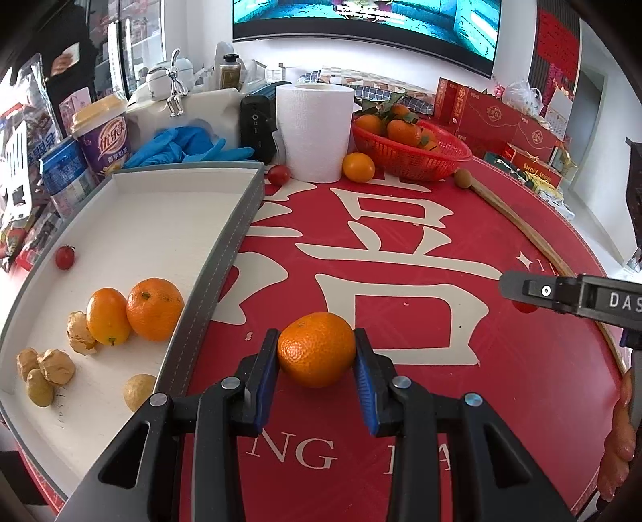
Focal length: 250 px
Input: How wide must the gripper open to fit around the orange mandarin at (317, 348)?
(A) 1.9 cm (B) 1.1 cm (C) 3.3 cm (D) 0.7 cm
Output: (C) 3.3 cm
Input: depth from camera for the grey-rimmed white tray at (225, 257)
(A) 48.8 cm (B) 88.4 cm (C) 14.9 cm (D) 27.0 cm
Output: (C) 14.9 cm
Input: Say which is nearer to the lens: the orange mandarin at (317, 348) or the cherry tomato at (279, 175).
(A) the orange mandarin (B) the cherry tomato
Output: (A) the orange mandarin
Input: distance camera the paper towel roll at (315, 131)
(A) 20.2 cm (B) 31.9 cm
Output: (A) 20.2 cm
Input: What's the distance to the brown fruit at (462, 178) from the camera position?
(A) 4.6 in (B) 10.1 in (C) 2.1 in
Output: (B) 10.1 in
